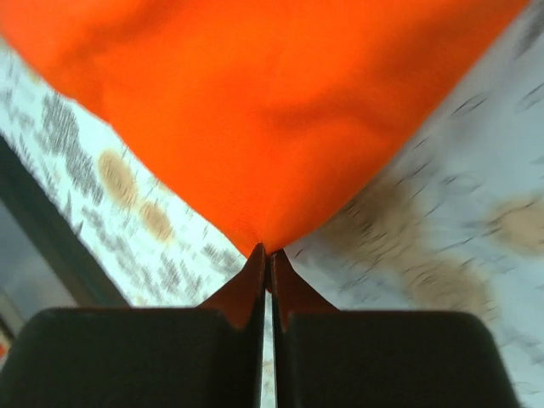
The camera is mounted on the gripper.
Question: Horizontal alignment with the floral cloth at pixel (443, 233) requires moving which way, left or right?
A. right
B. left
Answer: A. right

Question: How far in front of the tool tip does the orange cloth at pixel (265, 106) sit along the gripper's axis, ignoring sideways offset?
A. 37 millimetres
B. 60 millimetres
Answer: A. 37 millimetres

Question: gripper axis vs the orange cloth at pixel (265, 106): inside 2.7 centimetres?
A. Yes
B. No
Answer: B. No

